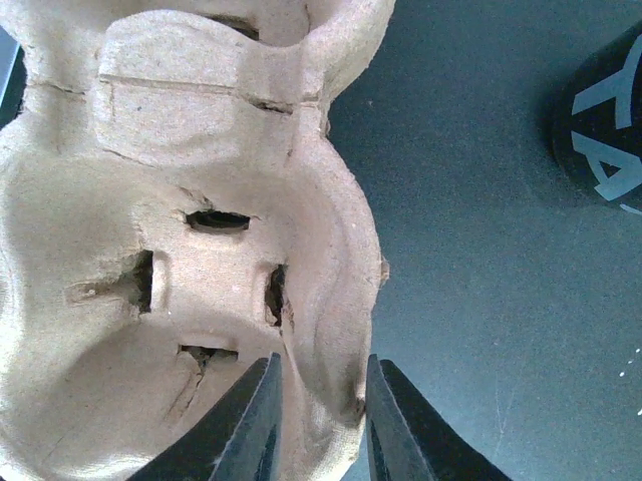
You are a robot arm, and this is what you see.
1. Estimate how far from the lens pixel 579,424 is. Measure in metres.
The depth is 0.178 m.
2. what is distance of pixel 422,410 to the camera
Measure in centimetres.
Its depth is about 6.5 cm.
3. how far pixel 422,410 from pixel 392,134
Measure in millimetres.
Somewhere around 122 mm.
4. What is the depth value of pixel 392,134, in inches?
That's 6.4 in.
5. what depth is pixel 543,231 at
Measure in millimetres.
Close to 167 mm.
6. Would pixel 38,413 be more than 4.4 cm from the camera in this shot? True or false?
True.
